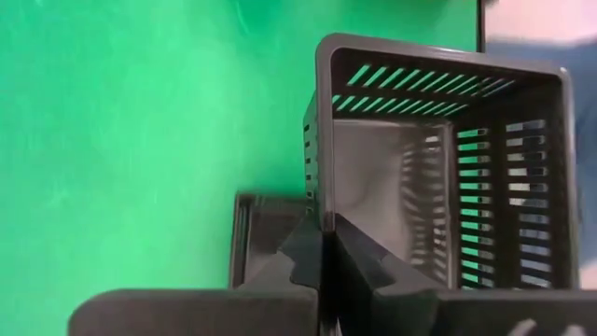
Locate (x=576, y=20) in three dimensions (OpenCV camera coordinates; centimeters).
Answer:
(41.8, -22.8, 45.4)

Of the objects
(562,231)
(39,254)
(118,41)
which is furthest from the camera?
(118,41)

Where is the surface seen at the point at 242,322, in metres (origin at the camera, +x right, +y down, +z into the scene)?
(-0.007, 0.018, 0.036)

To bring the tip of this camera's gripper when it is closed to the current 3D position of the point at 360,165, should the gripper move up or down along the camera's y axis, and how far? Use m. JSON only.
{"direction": "up", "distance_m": 0.022}

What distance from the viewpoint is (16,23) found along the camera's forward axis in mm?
317

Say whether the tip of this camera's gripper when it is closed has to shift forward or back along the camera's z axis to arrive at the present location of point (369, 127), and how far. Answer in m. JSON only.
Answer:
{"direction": "forward", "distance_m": 0.068}

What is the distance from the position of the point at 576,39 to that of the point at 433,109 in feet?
1.537

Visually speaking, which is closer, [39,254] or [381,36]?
[39,254]

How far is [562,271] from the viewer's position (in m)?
0.129

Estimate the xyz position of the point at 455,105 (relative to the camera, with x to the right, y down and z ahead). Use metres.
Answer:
(0.085, -0.036, 0.164)

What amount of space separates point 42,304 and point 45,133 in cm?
17.4

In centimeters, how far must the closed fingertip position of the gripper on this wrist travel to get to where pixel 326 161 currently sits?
2.8

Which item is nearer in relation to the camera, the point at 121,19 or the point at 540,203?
the point at 540,203

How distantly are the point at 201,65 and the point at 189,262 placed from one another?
223 millimetres

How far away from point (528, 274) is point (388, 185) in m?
0.078

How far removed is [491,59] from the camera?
0.119 meters

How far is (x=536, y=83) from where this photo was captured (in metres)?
0.137

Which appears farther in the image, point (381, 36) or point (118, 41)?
point (381, 36)

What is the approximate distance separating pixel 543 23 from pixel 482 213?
1.473 ft

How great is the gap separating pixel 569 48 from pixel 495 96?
44.8 centimetres

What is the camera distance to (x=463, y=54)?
0.116m

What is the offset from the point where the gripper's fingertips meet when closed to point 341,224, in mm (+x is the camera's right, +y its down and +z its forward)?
(2, -3, -20)

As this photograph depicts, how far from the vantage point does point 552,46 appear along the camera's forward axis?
1.452ft

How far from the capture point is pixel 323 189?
0.091 metres

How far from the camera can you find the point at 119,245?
1.042 feet

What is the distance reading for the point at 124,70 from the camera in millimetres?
333

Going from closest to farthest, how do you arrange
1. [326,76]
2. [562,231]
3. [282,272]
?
[282,272] → [326,76] → [562,231]
